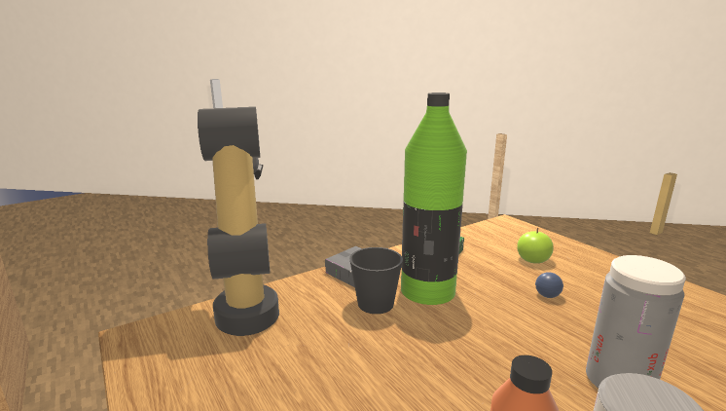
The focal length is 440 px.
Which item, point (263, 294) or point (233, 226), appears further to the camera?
point (263, 294)

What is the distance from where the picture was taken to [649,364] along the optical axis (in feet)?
1.554

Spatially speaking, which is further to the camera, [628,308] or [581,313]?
[581,313]

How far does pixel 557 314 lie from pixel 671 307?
218mm

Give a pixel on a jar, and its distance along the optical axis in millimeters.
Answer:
(635, 317), 461 millimeters

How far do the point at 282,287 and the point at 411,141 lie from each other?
319 millimetres

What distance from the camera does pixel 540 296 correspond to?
70.6cm

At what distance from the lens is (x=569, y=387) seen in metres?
0.519

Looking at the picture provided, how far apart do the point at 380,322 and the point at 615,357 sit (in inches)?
11.44

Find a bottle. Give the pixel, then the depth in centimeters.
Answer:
(432, 205), 62.8 centimeters

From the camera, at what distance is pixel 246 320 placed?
1.947 ft

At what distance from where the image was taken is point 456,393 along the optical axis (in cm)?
50.6

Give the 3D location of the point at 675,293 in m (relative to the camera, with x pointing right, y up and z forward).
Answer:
(0.310, -0.088, 0.451)

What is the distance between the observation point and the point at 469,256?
0.839m

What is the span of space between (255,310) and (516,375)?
370 mm

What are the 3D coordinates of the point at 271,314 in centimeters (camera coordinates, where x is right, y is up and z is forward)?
(-13.1, -15.4, 61.6)

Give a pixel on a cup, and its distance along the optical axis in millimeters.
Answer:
(376,282), 629 millimeters

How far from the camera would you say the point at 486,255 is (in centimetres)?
84.3

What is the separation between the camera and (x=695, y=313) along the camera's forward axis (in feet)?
2.179
